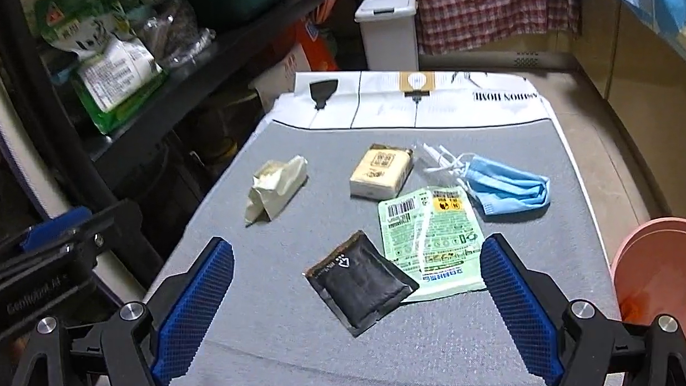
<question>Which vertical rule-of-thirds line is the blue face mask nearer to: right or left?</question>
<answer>right</answer>
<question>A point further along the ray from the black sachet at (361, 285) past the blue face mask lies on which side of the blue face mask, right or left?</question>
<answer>right</answer>
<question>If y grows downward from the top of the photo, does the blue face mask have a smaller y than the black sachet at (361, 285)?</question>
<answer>yes</answer>
